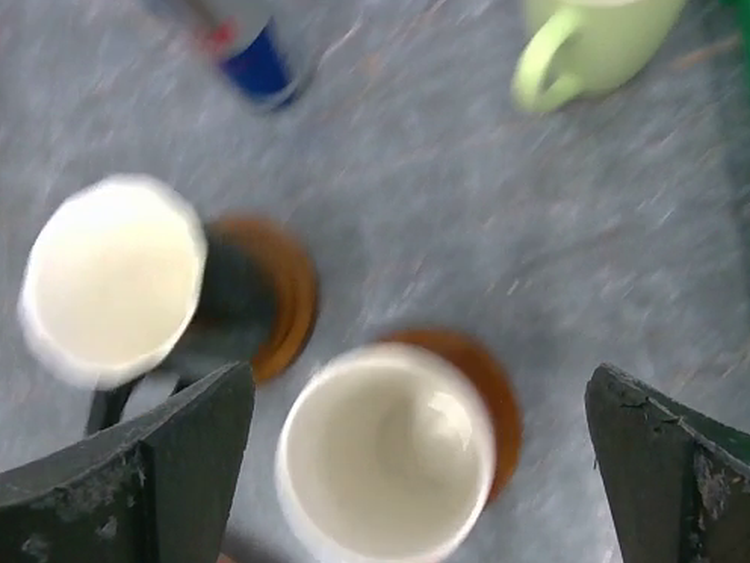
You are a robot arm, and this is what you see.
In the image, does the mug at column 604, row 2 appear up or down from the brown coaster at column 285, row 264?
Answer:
up
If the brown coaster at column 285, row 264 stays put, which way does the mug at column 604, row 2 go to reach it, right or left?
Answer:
left
